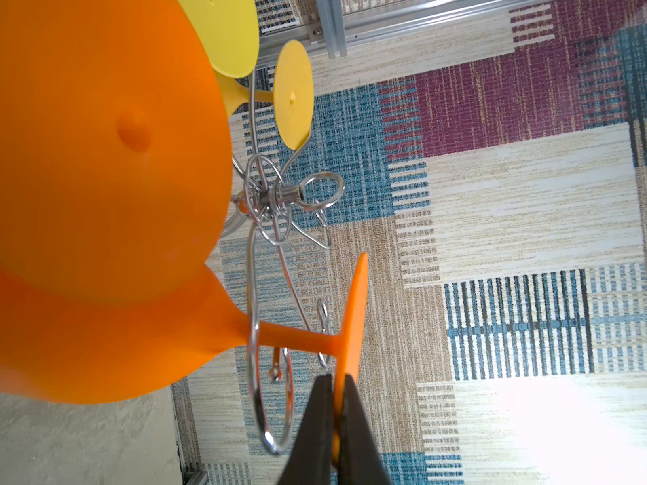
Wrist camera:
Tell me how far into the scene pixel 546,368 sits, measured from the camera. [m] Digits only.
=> 0.434
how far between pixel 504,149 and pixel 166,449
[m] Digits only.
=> 0.739
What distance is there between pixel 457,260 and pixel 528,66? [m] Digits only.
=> 0.312
